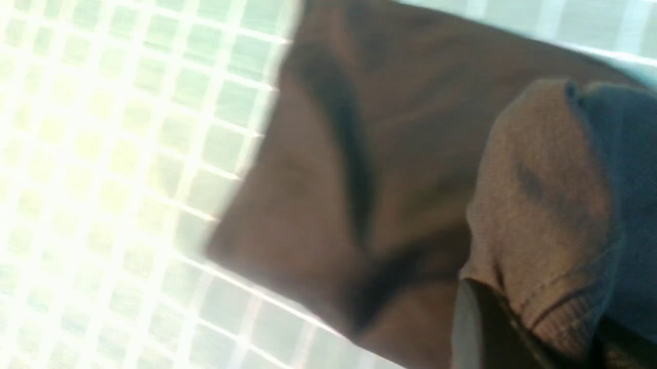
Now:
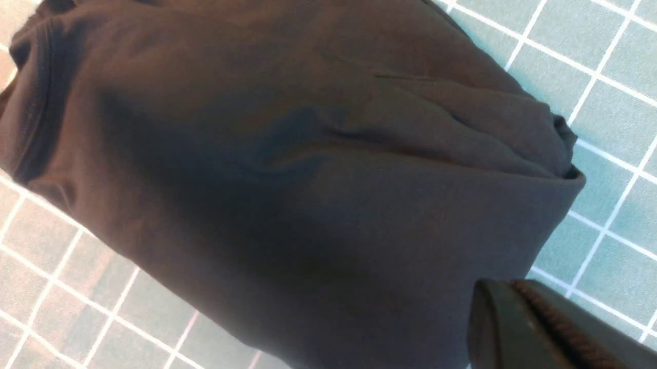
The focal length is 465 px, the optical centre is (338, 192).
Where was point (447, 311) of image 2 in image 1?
out of view
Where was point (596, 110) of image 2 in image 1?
out of view
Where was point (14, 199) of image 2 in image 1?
[247, 296]
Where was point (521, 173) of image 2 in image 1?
out of view
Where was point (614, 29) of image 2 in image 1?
out of view
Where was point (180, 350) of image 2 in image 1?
out of view
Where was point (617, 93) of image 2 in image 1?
out of view
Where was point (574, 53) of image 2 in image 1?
out of view
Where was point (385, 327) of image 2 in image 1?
out of view
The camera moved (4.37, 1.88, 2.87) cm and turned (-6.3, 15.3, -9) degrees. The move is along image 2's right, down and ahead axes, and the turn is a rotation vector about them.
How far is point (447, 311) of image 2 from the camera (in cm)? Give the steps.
Match in image 1: out of view, so can't triangulate
Depth ~ 26.5 cm
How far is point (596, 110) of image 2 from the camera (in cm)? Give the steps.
Match in image 1: out of view, so can't triangulate
Depth ~ 27.2 cm
